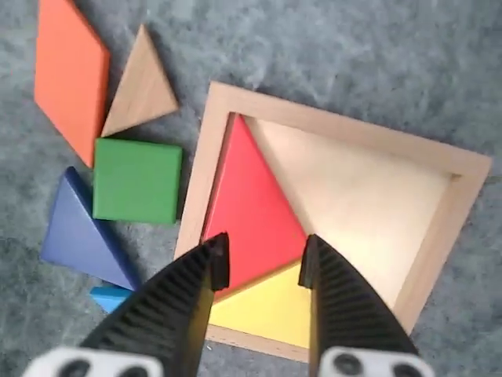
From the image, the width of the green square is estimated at 4 cm.
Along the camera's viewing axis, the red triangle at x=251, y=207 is 16 cm out.
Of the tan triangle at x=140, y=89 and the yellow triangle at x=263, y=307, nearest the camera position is the tan triangle.
